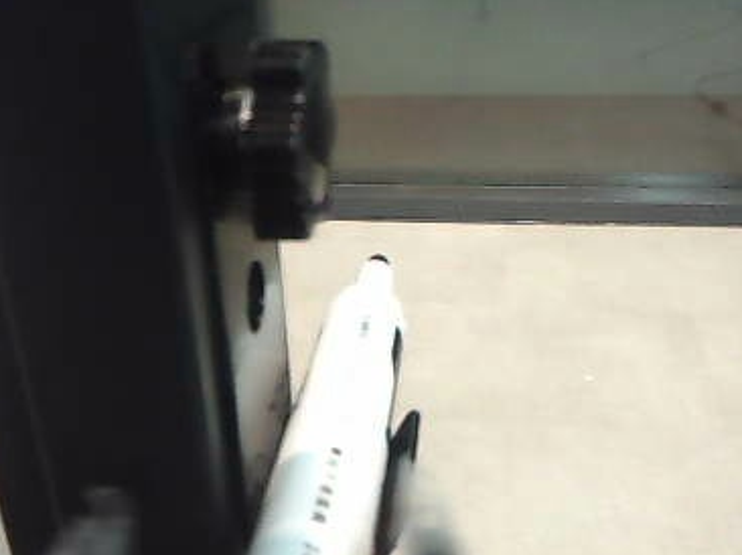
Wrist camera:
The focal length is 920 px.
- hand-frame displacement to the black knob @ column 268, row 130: 0.0 inches to the right / 1.4 inches up / 0.8 inches forward
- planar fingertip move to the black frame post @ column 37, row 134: 0.8 inches to the left / 1.6 inches up
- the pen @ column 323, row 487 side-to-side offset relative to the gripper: 0.2 inches to the right
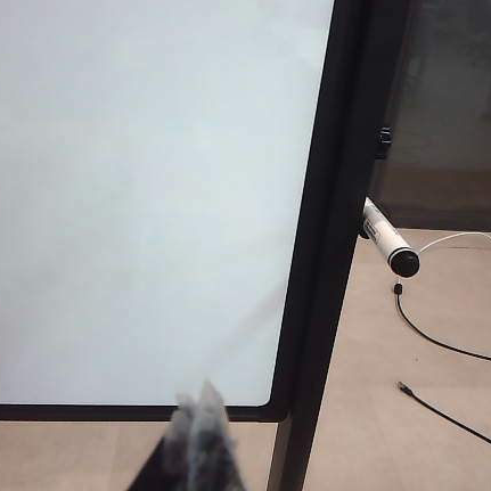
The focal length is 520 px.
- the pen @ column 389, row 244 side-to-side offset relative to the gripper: 3.3 inches to the right
